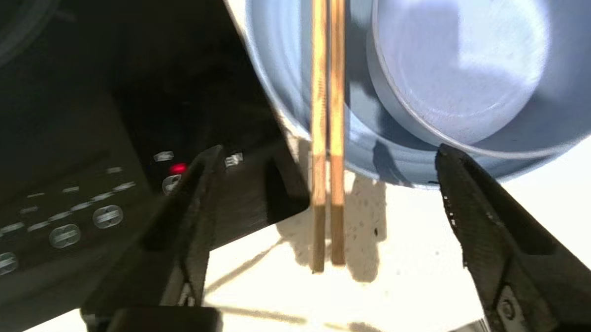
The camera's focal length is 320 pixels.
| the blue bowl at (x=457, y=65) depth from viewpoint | 16.8 cm |
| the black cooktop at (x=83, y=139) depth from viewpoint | 20.4 cm |
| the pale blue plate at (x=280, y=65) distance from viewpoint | 16.7 cm |
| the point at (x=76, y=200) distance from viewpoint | 20.4 cm |
